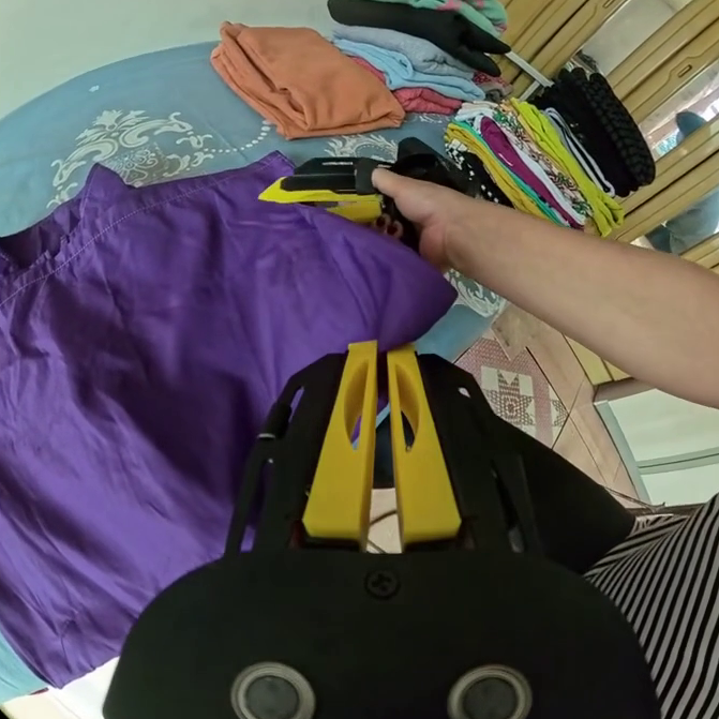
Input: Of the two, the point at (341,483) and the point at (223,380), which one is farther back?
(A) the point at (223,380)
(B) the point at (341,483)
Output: (A) the point at (223,380)
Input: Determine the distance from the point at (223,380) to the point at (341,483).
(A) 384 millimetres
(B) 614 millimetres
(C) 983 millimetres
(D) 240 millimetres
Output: (D) 240 millimetres
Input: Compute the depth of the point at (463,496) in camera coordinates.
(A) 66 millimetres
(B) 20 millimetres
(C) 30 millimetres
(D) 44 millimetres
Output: (A) 66 millimetres
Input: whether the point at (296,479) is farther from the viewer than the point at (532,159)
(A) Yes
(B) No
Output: (B) No
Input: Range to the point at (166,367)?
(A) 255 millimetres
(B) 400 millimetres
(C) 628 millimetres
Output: (A) 255 millimetres
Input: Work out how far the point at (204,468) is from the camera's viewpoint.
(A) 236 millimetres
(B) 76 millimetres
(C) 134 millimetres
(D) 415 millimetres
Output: (A) 236 millimetres
